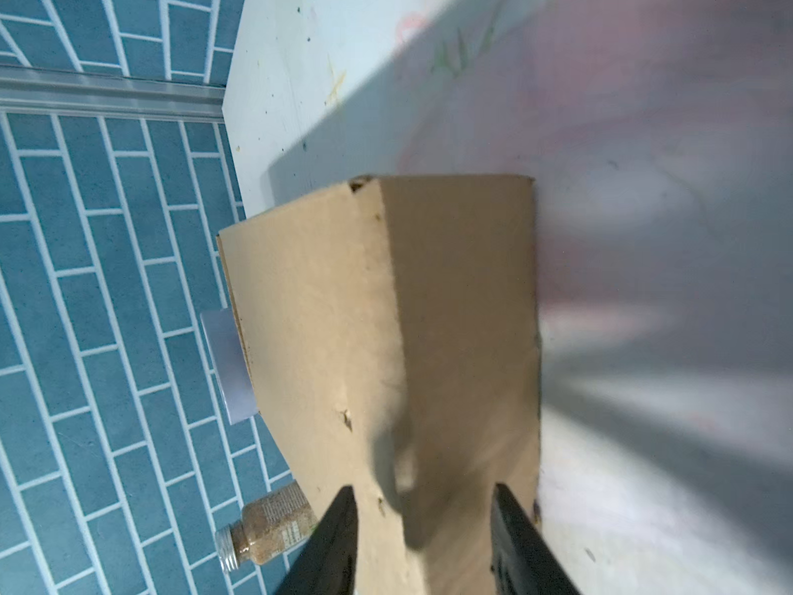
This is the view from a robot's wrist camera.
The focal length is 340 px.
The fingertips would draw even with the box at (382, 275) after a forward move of 6 mm.
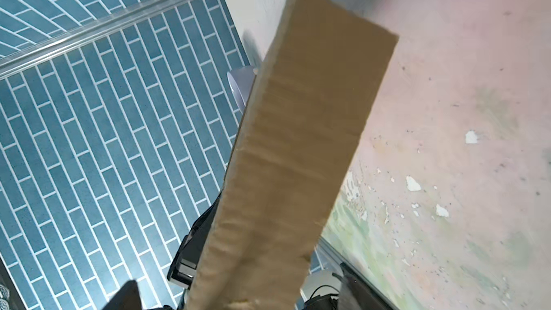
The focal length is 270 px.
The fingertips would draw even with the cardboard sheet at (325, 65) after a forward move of 57 mm.
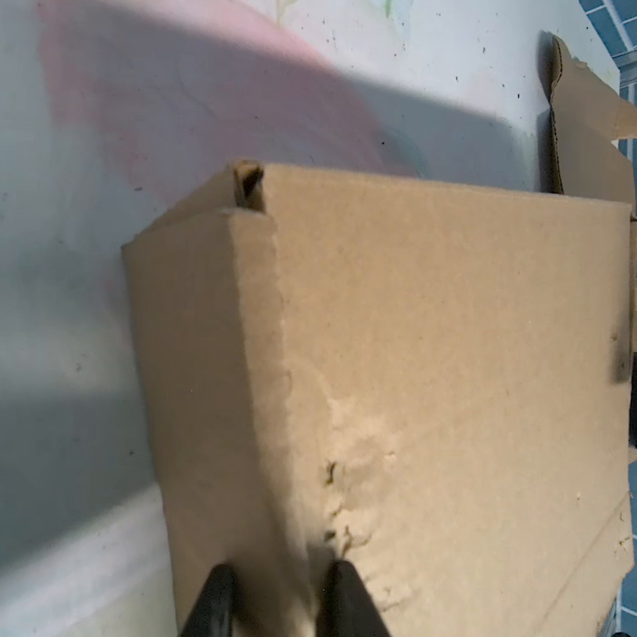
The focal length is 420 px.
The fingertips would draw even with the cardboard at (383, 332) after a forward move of 33 mm.
